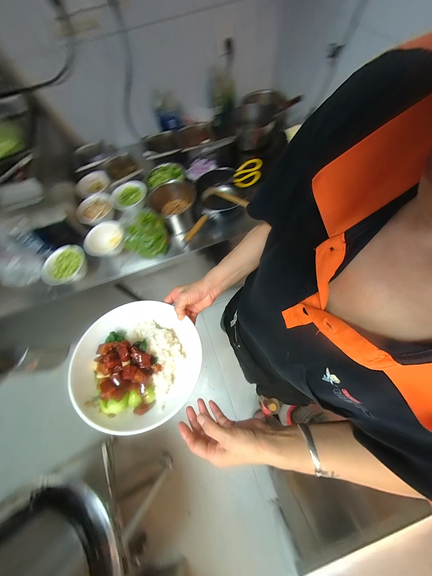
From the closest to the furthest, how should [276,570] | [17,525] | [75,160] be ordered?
[17,525], [75,160], [276,570]

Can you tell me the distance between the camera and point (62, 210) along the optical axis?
67.9cm

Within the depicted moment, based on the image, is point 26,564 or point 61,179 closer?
point 26,564

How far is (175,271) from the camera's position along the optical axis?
870 millimetres

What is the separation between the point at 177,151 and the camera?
32.50 inches

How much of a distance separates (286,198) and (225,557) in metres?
1.720

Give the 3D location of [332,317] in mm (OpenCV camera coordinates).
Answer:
(113, 29, 177)

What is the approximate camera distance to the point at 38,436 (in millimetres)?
1213

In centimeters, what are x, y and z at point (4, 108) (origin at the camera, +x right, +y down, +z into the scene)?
(-81.0, -68.7, 70.4)

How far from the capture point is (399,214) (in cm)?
13.4

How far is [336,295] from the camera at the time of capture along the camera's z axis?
0.186 metres

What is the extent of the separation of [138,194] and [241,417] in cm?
137.3

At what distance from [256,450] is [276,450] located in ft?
0.094

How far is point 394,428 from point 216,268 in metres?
0.335

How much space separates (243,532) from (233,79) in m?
2.348

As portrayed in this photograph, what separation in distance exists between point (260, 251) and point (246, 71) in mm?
1097

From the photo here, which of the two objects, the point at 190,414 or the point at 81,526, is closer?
the point at 190,414

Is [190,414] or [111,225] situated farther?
[111,225]

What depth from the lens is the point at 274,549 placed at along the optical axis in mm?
981

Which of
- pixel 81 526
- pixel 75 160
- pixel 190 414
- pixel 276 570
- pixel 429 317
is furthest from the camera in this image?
pixel 276 570

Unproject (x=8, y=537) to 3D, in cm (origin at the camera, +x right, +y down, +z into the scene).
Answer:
(-57.4, 69.2, 50.9)

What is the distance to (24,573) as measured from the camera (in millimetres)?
475

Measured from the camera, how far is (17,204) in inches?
23.31
